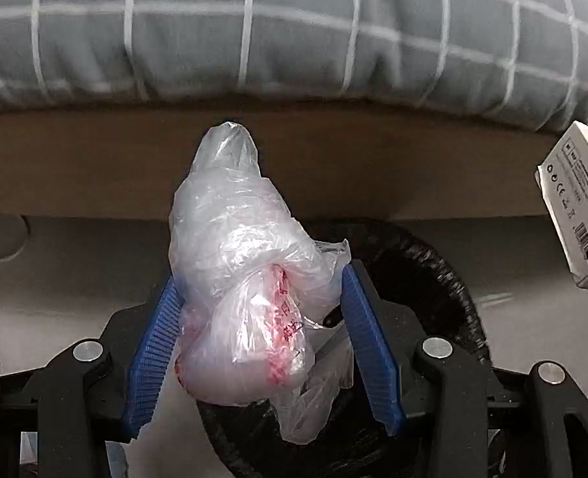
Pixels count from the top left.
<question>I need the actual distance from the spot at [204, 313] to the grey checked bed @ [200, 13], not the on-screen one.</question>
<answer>115 mm.</answer>
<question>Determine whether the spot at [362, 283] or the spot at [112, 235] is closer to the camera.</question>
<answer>The spot at [362, 283].</answer>
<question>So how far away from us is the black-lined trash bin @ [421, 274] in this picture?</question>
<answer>397 mm.</answer>
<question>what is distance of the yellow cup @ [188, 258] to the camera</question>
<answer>No yellow cup visible.</answer>
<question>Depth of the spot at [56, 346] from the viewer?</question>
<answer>518 mm.</answer>
